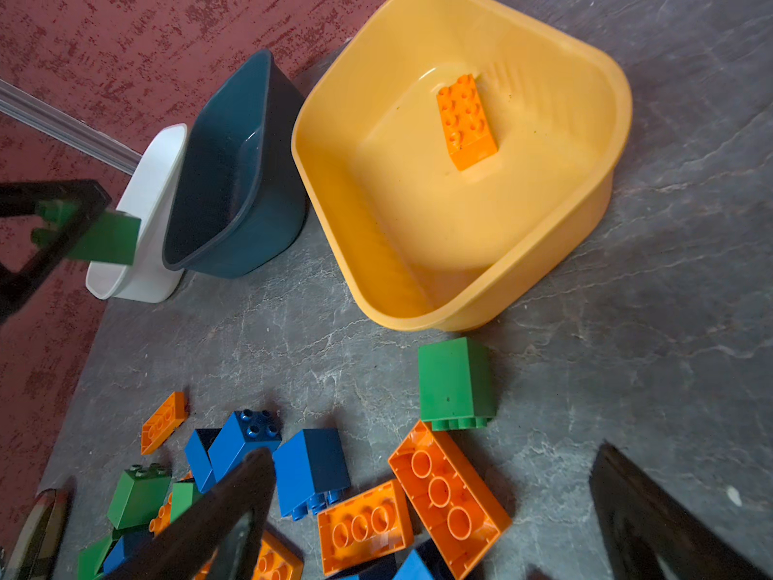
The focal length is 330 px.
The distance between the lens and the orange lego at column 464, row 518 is six inches.
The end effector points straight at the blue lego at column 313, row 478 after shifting three inches left and four inches down.
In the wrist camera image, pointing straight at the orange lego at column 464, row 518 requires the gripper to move down.
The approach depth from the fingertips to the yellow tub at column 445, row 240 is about six inches.
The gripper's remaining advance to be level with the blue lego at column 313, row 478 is three inches.
